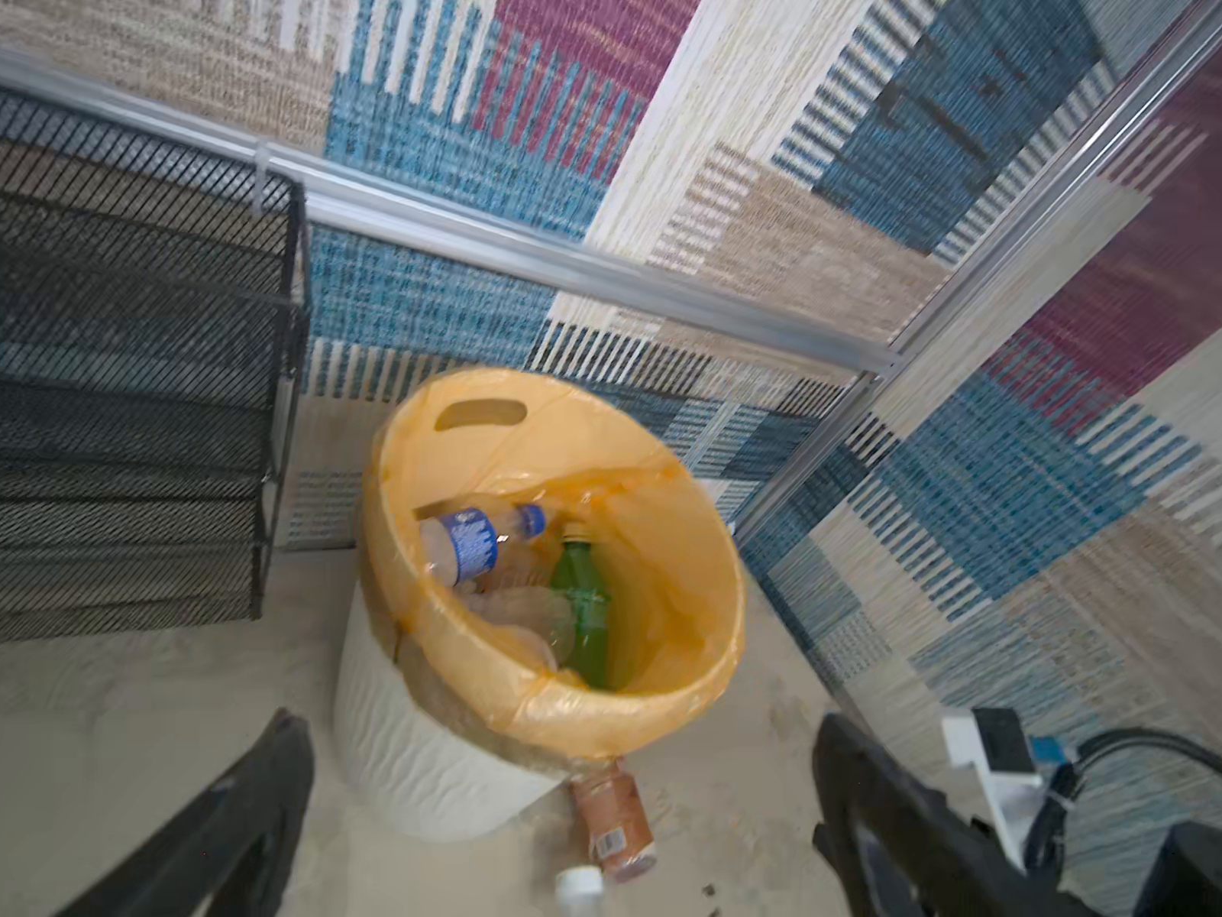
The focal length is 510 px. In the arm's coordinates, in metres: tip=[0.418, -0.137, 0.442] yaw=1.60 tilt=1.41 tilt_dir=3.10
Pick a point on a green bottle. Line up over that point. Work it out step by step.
Green bottle: pixel (584, 612)
Where the gripper would land: below the picture
Gap right in the picture: about 0.118 m
Gap up in the picture: about 0.204 m
Picture right, in the arm's axes = (cos(yaw), sin(yaw)) = (cos(1.60), sin(1.60)) = (-0.029, 1.000)
Picture up, in the arm's axes = (-sin(yaw), cos(yaw)) = (-1.000, -0.029)
Move = gap right * picture right + gap up * picture up = 0.118 * (-0.029, 1.000) + 0.204 * (-1.000, -0.029) = (-0.207, 0.112) m
Target = tip + move = (0.418, -0.137) + (-0.207, 0.112) = (0.211, -0.025) m
Length of the move = sqrt((-0.207)^2 + 0.112^2) = 0.235 m
Lined up already (within 0.02 m)? 0.235 >= 0.02, so no
